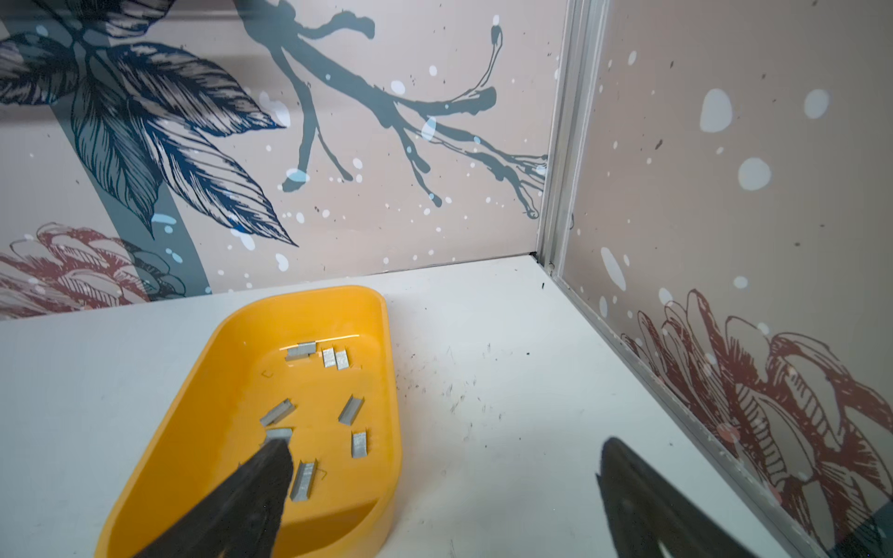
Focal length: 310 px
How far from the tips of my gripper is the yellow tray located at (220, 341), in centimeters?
It measures 29.3 cm.
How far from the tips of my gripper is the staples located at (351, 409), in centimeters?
It measures 23.0 cm.
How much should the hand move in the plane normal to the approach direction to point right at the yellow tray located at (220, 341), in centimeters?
The gripper should go 21.0 cm to the left and 9.9 cm down.
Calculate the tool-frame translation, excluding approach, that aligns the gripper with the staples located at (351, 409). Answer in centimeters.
To center the staples located at (351, 409) on the tool axis, the gripper moves 8.5 cm to the left and 15.3 cm down.
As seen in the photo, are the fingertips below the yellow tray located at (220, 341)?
Yes.
